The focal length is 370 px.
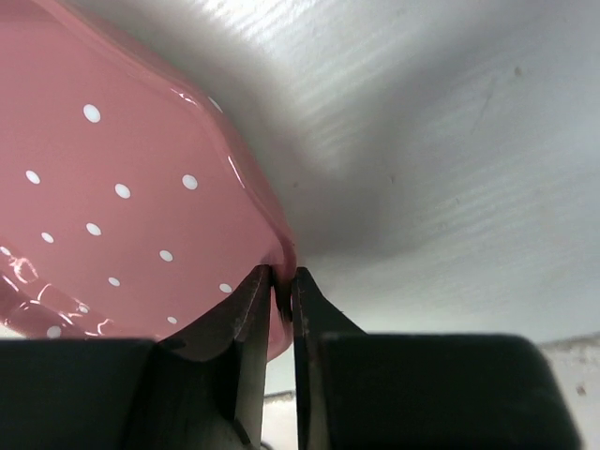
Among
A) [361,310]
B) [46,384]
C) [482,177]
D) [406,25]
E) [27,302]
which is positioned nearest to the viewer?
[46,384]

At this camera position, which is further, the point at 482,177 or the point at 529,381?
the point at 482,177

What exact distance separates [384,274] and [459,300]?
1.36 inches

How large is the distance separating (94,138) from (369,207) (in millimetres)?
103

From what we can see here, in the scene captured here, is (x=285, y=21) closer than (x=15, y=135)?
Yes

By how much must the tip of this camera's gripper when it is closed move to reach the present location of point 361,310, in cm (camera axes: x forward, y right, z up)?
(2.3, 3.6, -2.1)

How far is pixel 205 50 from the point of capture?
115mm

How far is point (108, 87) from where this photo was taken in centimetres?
11.7

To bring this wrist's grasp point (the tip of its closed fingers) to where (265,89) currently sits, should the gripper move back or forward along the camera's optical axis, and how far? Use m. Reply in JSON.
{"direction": "back", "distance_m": 0.031}

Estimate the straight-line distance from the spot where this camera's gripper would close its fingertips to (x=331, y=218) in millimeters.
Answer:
29

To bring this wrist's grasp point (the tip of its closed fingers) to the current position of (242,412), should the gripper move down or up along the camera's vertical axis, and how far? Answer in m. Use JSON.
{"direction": "down", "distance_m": 0.019}

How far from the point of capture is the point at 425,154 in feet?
0.398

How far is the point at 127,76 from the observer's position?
0.113 m

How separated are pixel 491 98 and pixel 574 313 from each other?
0.101m

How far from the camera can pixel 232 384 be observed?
61mm

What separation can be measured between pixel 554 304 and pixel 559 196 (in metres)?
0.053

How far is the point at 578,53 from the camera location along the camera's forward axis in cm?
9.6

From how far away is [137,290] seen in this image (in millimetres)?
177

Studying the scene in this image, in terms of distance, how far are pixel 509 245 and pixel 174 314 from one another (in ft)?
0.497

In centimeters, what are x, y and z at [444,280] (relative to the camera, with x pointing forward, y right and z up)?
(15.2, 6.2, -2.1)

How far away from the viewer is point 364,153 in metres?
0.125

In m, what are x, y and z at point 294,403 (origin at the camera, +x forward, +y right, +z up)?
(0.235, -0.001, -0.111)

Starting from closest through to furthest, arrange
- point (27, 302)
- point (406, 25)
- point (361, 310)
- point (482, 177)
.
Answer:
point (406, 25)
point (482, 177)
point (361, 310)
point (27, 302)

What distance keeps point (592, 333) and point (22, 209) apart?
25.4 cm

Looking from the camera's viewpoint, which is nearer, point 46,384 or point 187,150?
point 46,384

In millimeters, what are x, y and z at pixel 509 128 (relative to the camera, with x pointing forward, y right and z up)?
(111, 65, 31)

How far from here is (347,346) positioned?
3.3 cm
